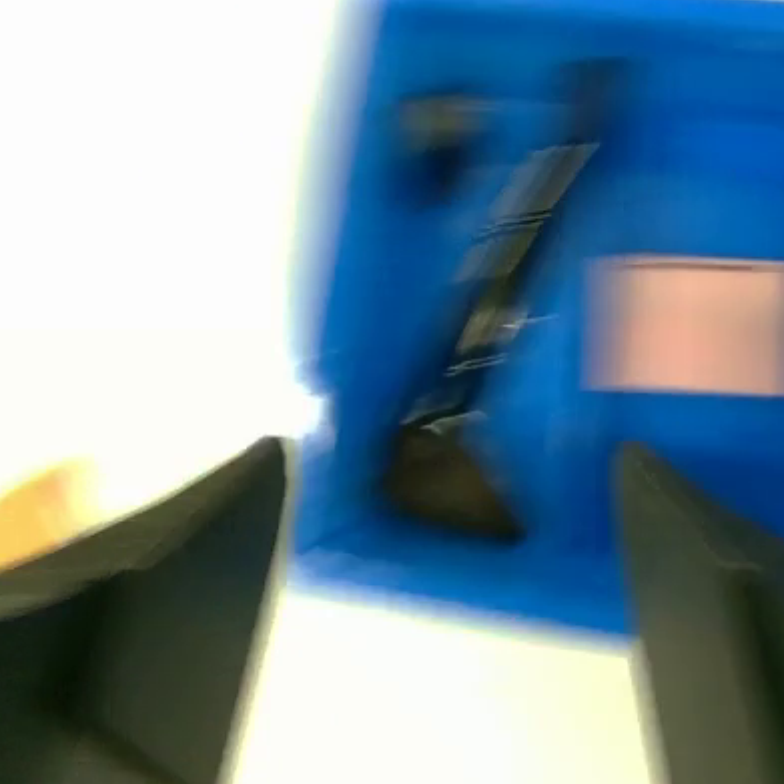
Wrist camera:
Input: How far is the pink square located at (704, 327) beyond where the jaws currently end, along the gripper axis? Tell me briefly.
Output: Something like 12.6 cm.
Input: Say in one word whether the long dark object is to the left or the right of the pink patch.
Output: Left
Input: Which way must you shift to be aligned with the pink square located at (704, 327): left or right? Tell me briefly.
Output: That's right.
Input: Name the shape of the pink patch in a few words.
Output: Roughly rectangular
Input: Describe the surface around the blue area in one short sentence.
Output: It is a very bright, whitish surface.
